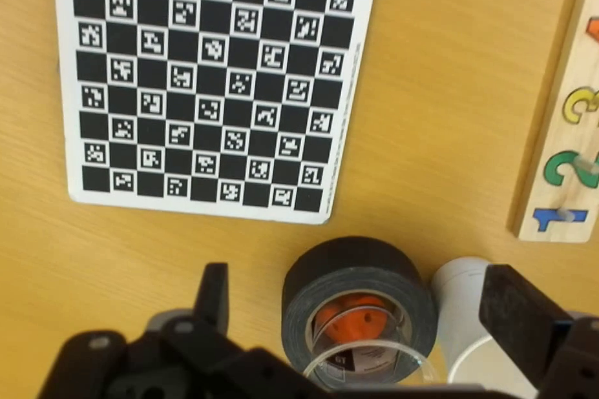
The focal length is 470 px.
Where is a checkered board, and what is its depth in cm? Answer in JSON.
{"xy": [212, 62], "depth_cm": 31.8}
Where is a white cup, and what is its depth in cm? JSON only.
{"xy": [479, 363], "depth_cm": 32.9}
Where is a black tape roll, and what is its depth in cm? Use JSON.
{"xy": [353, 265], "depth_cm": 34.4}
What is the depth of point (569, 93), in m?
0.32
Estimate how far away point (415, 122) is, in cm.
34.2
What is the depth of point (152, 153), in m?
0.34
